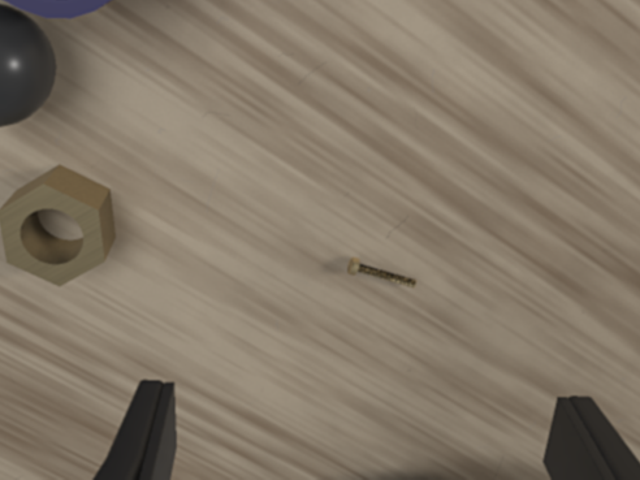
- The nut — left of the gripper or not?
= yes
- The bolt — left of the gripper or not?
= no
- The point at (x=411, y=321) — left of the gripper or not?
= no
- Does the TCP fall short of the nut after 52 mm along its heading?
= yes
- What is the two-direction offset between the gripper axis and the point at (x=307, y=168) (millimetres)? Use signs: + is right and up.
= [-8, 10]
